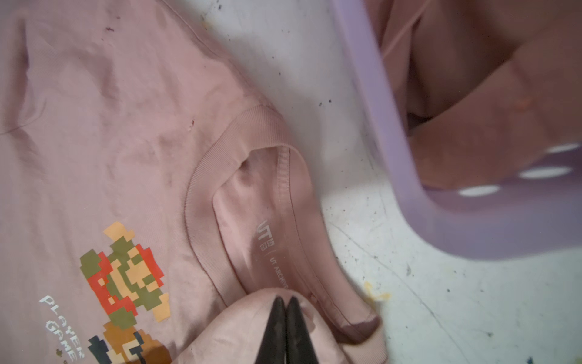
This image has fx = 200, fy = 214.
Which sits in front relative to the camera, point column 508, row 312 or point column 124, row 80? Answer in a sentence.
Answer: It looks like point column 508, row 312 is nearer.
Which sits in front relative to the camera, point column 48, row 151 or point column 57, row 343? Answer in a sentence.
Answer: It looks like point column 48, row 151 is nearer.
Which sits in front relative to the camera, point column 149, row 102 or point column 157, row 349? Answer in a sentence.
Answer: It looks like point column 149, row 102 is nearer.
Camera-to-point column 189, row 162 range, in metres? Tell me briefly.
Answer: 0.145m or so.
Can you measure point column 508, row 312 to point column 189, row 162, in metres? Tell me briefly.
Answer: Around 0.223m.
